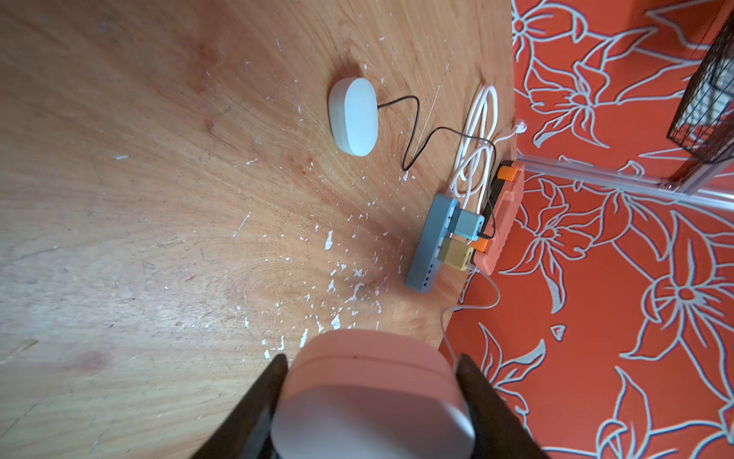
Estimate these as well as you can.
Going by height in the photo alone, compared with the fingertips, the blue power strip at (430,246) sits higher.
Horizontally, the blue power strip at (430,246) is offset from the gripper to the right.
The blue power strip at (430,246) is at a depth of 42.3 cm.
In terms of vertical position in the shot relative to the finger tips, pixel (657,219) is further up.
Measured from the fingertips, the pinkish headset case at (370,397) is 3.0 cm away.
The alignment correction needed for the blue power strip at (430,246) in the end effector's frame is 9.8 cm to the right and 13.6 cm down.
